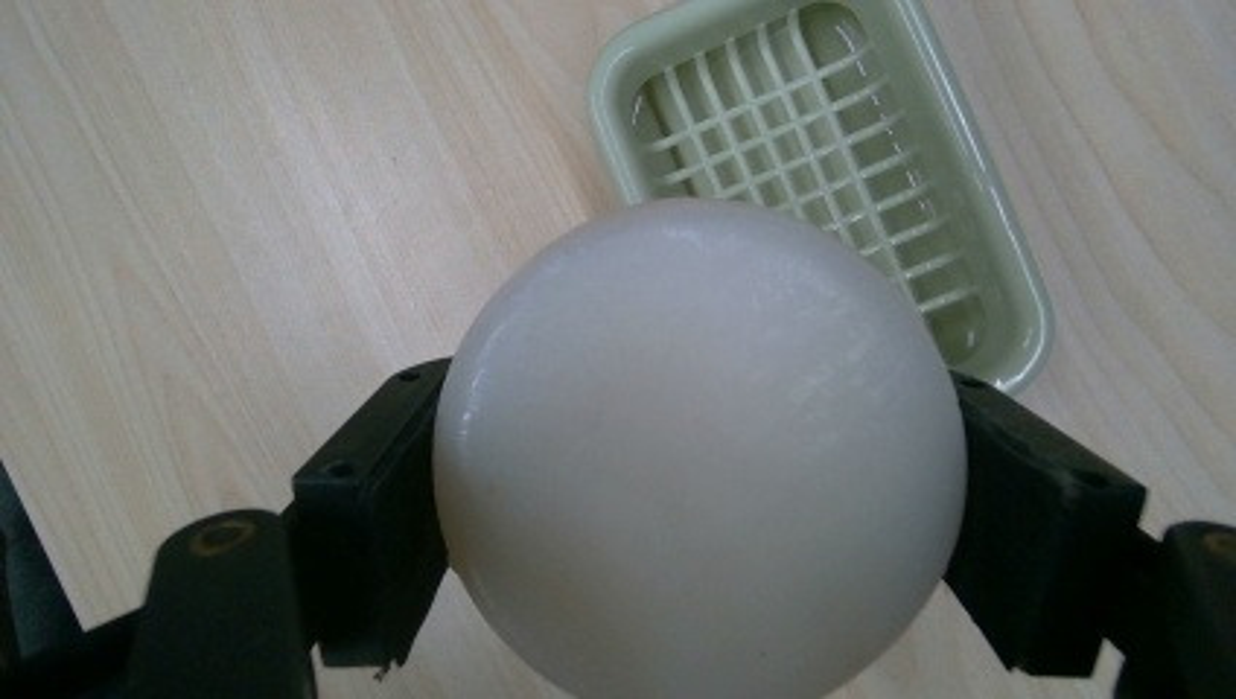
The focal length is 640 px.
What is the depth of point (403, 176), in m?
0.198
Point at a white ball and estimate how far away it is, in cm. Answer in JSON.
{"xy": [701, 455], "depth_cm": 7.2}
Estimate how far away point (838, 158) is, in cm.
17.1
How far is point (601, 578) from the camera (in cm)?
7.5
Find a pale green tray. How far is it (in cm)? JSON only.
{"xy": [779, 103], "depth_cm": 17.1}
